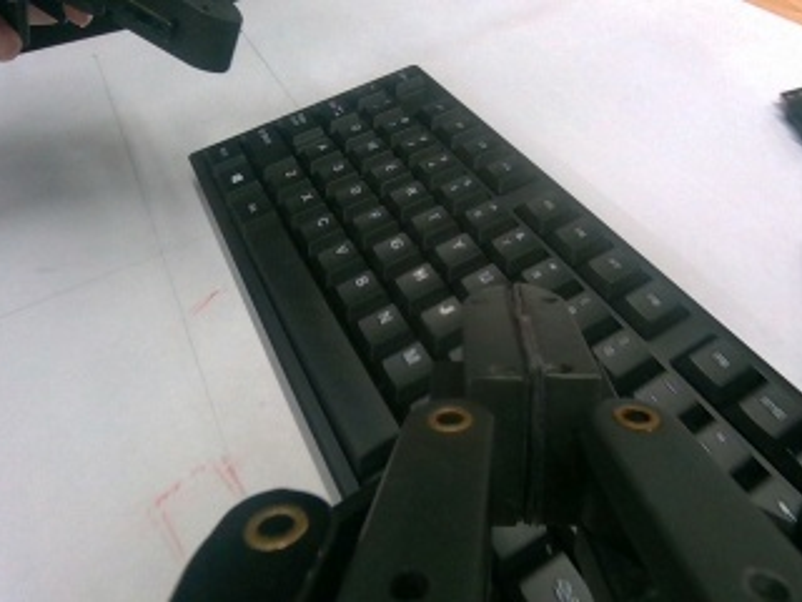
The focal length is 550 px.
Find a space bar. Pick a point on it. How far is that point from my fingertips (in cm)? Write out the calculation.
Where the fingertips would meet: pixel (503, 331), depth ≈ 11.2 cm
Space bar: pixel (349, 395), depth ≈ 16.9 cm
Ahead = object depth − fingertip depth = 16.9 − 11.2 = 5.7 cm
Right of the fingertips ≈ -4.3 cm
Down from the fingertips ≈ 2.3 cm
Total distance = √(ahead² + right² + down²) = √(5.7² + (-4.3)² + 2.3²) = 7.5 cm
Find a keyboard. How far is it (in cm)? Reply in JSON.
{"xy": [384, 211], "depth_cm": 21.7}
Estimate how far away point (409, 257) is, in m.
0.20
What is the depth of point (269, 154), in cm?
25.0
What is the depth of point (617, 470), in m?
0.06
